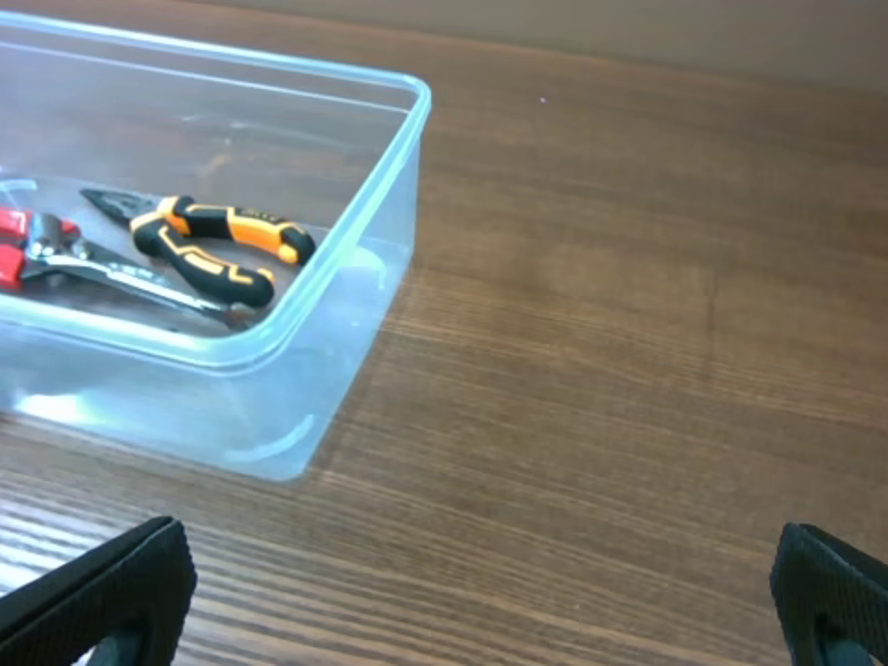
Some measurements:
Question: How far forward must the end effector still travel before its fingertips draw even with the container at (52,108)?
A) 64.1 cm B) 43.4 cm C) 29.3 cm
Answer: C

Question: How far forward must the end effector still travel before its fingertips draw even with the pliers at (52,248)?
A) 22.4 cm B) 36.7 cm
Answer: A

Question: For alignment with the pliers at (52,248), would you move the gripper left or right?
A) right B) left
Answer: B

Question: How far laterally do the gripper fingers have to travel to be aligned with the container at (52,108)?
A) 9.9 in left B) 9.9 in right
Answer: A

